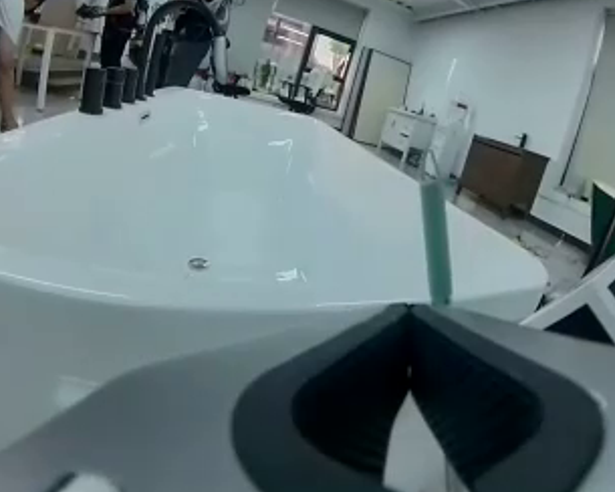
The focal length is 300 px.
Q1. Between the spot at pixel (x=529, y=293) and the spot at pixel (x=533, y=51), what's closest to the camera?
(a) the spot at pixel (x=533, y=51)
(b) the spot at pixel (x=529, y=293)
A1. b

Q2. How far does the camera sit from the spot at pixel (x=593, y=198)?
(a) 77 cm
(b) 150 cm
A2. b

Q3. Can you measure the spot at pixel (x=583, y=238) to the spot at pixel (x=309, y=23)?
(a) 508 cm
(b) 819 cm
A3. a

